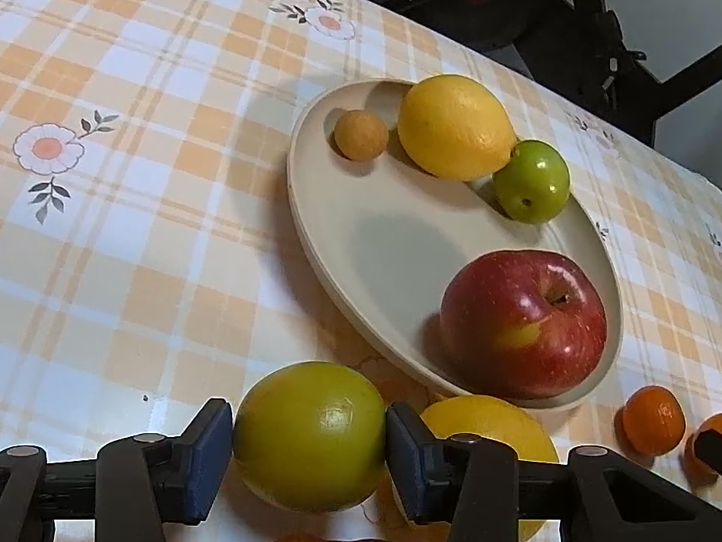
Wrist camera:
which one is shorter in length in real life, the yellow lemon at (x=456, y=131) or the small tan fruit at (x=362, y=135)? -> The small tan fruit
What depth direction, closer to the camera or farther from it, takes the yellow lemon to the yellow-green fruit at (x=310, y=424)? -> Closer
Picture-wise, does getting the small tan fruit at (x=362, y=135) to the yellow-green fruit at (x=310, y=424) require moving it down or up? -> Down
